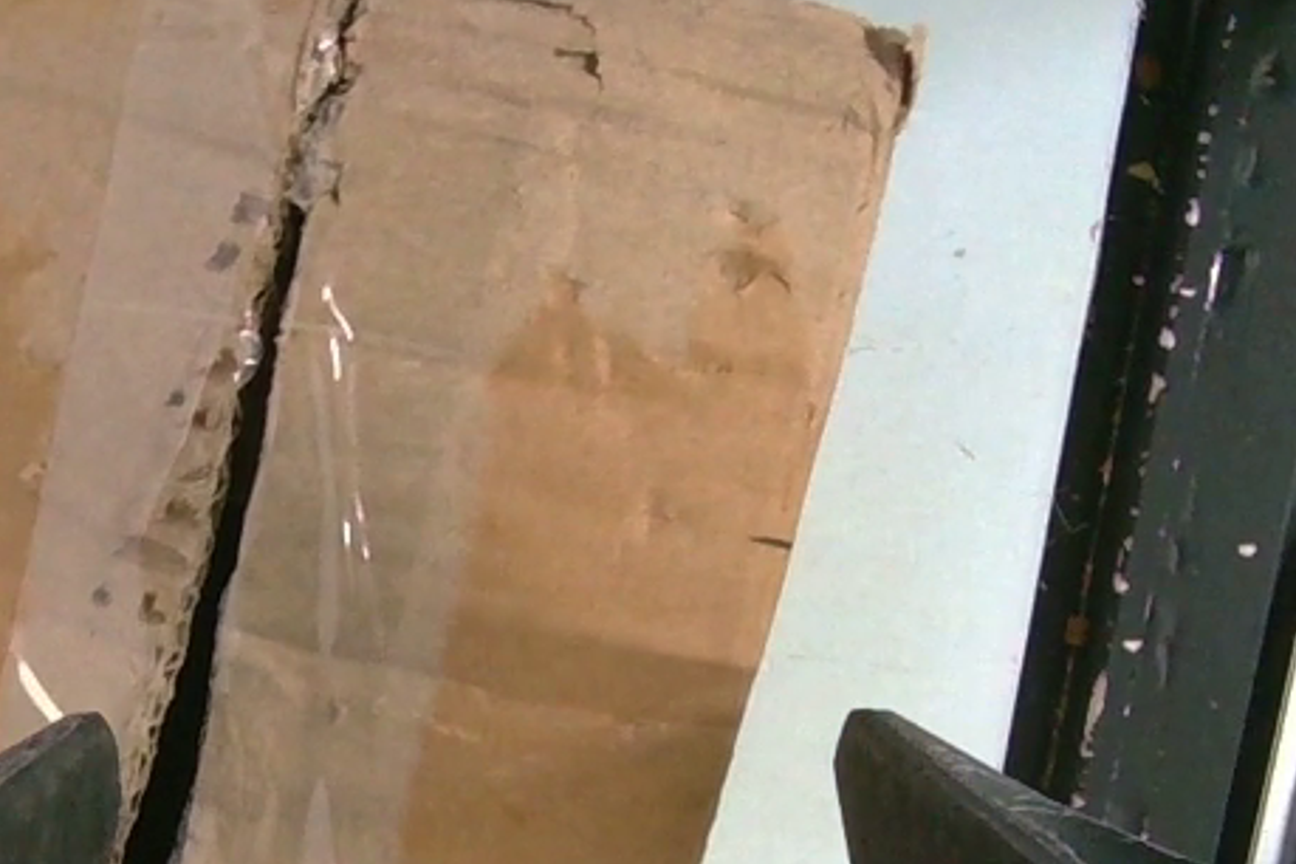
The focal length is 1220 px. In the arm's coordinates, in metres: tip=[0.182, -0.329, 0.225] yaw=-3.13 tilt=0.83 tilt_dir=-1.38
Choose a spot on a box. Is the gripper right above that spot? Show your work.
Box: at (360, 255)
Going straight down, the gripper lands at: (477, 734)
Error right in the image ≈ -0.013 m
Error up in the image ≈ 0.058 m
Image right, in the arm's axes = (cos(yaw), sin(yaw)) = (cos(-3.13), sin(-3.13)) = (-1.000, -0.012)
Image up, in the arm's axes = (-sin(yaw), cos(yaw)) = (0.012, -1.000)
Move = error right × image right + error up × image up = -0.013 × (-1.000, -0.012) + 0.058 × (0.012, -1.000) = (0.014, -0.058) m
Target = tip + move = (0.182, -0.329) + (0.014, -0.058) = (0.196, -0.387) m
Length of the move = √(0.014² + (-0.058)²) = 0.060 m
Lined up (within 0.02 m)? 0.060 ≥ 0.02, so no
